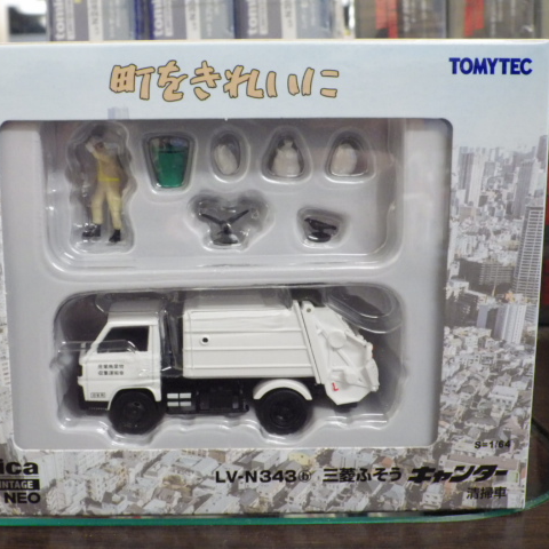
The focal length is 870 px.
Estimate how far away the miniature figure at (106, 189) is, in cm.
22.2
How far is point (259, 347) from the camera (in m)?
0.225
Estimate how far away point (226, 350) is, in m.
0.225
